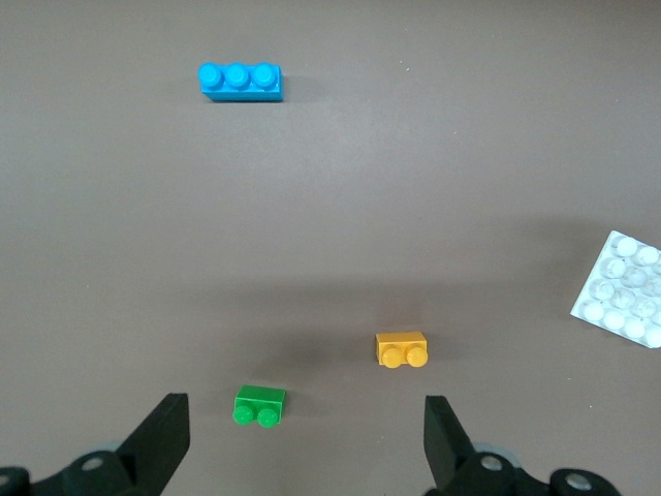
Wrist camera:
Question: A gripper sweeps horizontally across the image from the left edge to the right edge. Which does it pass first, the orange-yellow block located at x=398, y=348 or the blue brick located at x=238, y=82?
Answer: The blue brick.

Question: Turn the picture a quarter turn clockwise: would the orange-yellow block located at x=398, y=348 be below or above the green brick located at x=258, y=403?
Answer: Below.

Question: If the gripper must avoid moving toward the blue brick located at x=238, y=82, should it shift left or right in the camera image?
Answer: Right.

